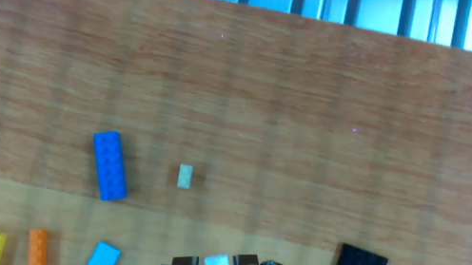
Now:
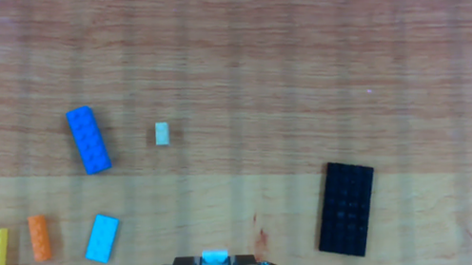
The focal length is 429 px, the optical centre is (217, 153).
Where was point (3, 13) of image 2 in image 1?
[51, 16]
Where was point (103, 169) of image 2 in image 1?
[118, 198]
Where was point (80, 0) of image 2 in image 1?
[132, 21]
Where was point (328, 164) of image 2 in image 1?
[344, 245]
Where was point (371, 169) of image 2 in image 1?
[385, 259]
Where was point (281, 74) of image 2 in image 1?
[317, 143]
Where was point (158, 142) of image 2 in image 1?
[179, 185]
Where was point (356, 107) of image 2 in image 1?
[384, 194]
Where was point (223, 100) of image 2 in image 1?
[253, 155]
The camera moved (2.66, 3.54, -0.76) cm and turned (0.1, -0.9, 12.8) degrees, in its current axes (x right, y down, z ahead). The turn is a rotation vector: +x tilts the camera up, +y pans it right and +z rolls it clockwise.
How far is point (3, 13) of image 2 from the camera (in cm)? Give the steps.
Match in image 1: (51, 16)
Lens distortion: small
Corrected for the turn = (51, 16) rotated by (-0.1, 0.9, -12.8) degrees = (33, 57)
Disparity in y = 57 - 13 = 44 px
Pixels from centre = 57 - 153 = -96 px
Depth = (focal length * move down - pixels from centre * move ahead) / disparity = (429 * 3.54 - (-96) * (-0.76)) / 44 = (1518.66 - 72.96) / 44 = 1445.7 / 44 = 32.9 cm
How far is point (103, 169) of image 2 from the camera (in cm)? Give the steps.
Match in image 1: (118, 198)
Lens distortion: small
Corrected for the turn = (118, 198) rotated by (-0.1, 0.9, -12.8) degrees = (137, 219)
Disparity in y = 219 - 169 = 50 px
Pixels from centre = 219 - 153 = 66 px
Depth = (focal length * move down - pixels from centre * move ahead) / disparity = (429 * 3.54 - 66 * (-0.76)) / 50 = (1518.66 - (-50.16)) / 50 = 1568.82 / 50 = 31.4 cm
